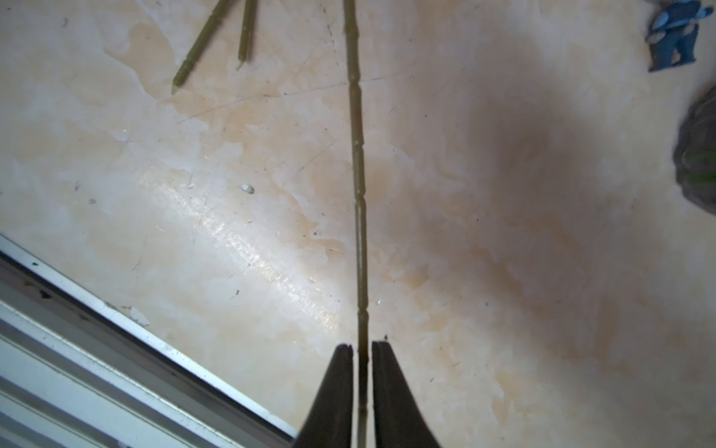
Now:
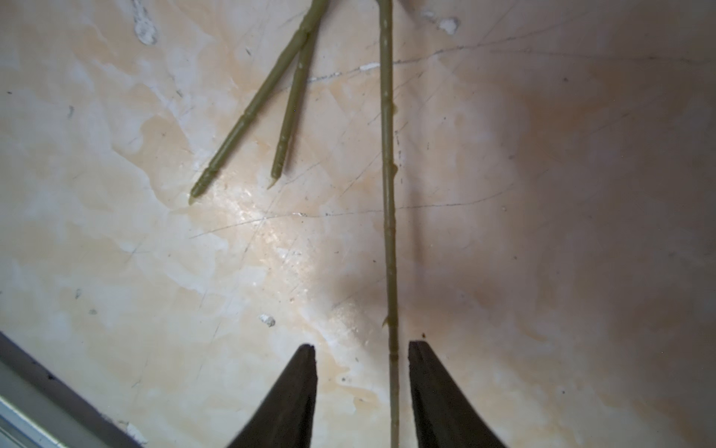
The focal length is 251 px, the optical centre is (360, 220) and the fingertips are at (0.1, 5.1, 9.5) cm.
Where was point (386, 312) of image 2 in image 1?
[343, 170]
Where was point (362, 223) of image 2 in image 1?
[313, 98]
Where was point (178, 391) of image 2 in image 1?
[175, 267]
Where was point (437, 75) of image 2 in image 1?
out of view
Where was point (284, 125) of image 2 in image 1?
[244, 18]
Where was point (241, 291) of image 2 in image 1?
[223, 166]
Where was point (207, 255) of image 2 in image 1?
[192, 137]
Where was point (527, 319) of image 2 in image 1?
[442, 164]
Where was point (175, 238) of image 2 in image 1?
[163, 125]
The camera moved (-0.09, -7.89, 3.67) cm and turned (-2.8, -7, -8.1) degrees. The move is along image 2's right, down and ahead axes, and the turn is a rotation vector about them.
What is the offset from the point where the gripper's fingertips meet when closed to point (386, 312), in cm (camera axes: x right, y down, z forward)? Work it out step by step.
Same point in image 1: (343, 170)
Lens distortion: small
Without the rotation = (343, 170) rotated by (2.8, 7, 8.1) degrees = (382, 157)
Parallax in y = 157 - 312 = -155 px
Pixels from centre = 157 - 220 = -63 px
Depth = (focal length * move down - pixels from centre * move ahead) / parallax = (251 * (-7.89) - (-63) * 3.67) / (-155) = (-1980.39 - (-231.21)) / (-155) = -1749.18 / (-155) = 11.3 cm
Right of the camera ~ 1.2 cm
Down from the camera ~ 3.9 cm
From the fingertips = (right, down, depth) - fingertips = (1.2, 3.9, 11.3) - (0.1, 5.1, 9.5) = (1.1, -1.2, 1.8) cm
Is that point where the fingertips would close? no
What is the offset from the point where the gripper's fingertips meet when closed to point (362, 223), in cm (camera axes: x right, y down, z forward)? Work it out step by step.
Same point in image 1: (313, 98)
Lens distortion: small
Without the rotation = (313, 98) rotated by (2.8, 7, 8.1) degrees = (362, 81)
Parallax in y = 81 - 223 = -142 px
Pixels from centre = 81 - 220 = -139 px
Depth = (focal length * move down - pixels from centre * move ahead) / parallax = (251 * (-7.89) - (-139) * 3.67) / (-142) = (-1980.39 - (-510.13)) / (-142) = -1470.26 / (-142) = 10.4 cm
Right of the camera = (x - centre x) * depth / focal length = (362 - 360) * 10.4 / 251 = 0.1 cm
Down from the camera = (y - centre y) * depth / focal length = (223 - 220) * 10.4 / 251 = 0.1 cm
From the fingertips = (right, down, depth) - fingertips = (0.1, 0.1, 10.4) - (0.1, 5.1, 9.5) = (0.0, -5.0, 0.9) cm
Is that point where the fingertips would close? no
